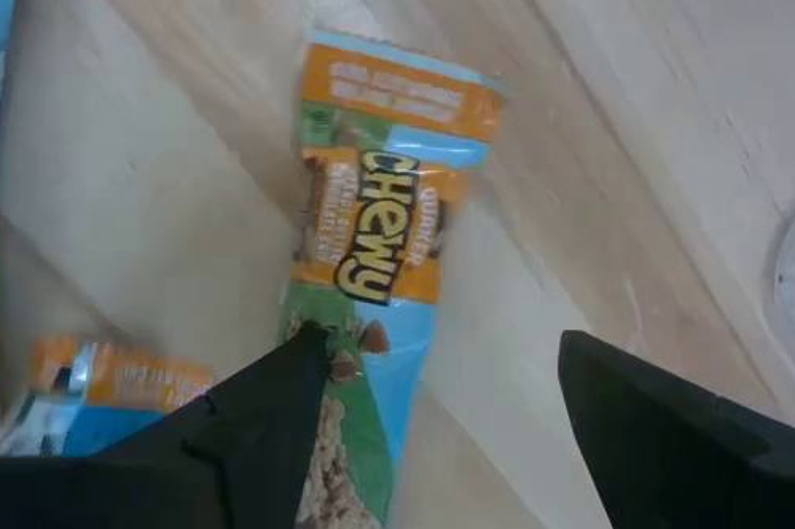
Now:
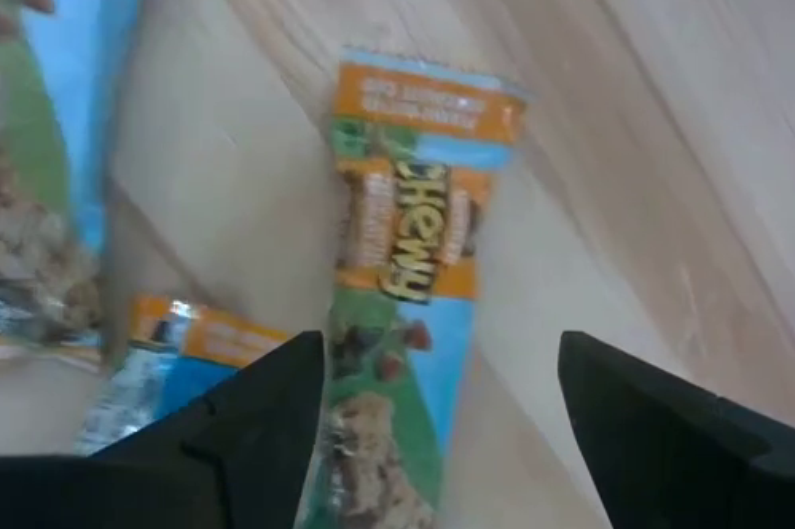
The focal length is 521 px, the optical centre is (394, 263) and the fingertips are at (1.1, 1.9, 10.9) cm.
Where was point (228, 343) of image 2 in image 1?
[140, 385]
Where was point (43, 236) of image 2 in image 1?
out of view
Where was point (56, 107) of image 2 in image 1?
out of view
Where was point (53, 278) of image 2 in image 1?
out of view
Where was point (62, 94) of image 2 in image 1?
out of view
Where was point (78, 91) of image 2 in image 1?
out of view
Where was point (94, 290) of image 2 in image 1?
out of view
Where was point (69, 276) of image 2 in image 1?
out of view
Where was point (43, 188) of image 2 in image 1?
out of view
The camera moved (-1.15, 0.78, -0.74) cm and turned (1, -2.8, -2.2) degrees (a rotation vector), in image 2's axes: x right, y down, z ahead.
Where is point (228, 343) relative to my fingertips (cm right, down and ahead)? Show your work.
In image 1: (140, 385)
Lens distortion: small
Without the rotation = (140, 385) rotated by (-1, 2.8, 2.2) degrees = (165, 383)
Shift in x = 165 - 228 = -63 px
Pixels from centre = 165 - 394 = -229 px
Depth = (focal length × move right - pixels from centre × move ahead) / shift = (521 × (-1.15) - (-229) × (-0.74)) / (-63) = (-599.15 - 169.46) / (-63) = -768.61 / (-63) = 12.2 cm
Right of the camera = (x - centre x) × depth / focal length = (228 - 394) × 12.2 / 521 = -3.9 cm
Down from the camera = (y - centre y) × depth / focal length = (343 - 263) × 12.2 / 521 = 1.9 cm
From the fingertips = (right, down, depth) - fingertips = (-3.9, 1.9, 12.2) - (1.1, 1.9, 10.9) = (-5.0, 0.0, 1.3) cm
Would closing now pinch that exact spot? maybe
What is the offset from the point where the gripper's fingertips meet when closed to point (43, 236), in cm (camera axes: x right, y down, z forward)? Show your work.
In image 1: out of view, so can't triangulate
Depth ≈ 10.3 cm
Right of the camera = (x - centre x) × depth / focal length = (43 - 394) × 10.3 / 521 = -6.9 cm
Down from the camera = (y - centre y) × depth / focal length = (236 - 263) × 10.3 / 521 = -0.5 cm
From the fingertips = (right, down, depth) - fingertips = (-6.9, -0.5, 10.3) - (1.1, 1.9, 10.9) = (-8.0, -2.4, -0.6) cm
Would closing now pinch that exact spot? no
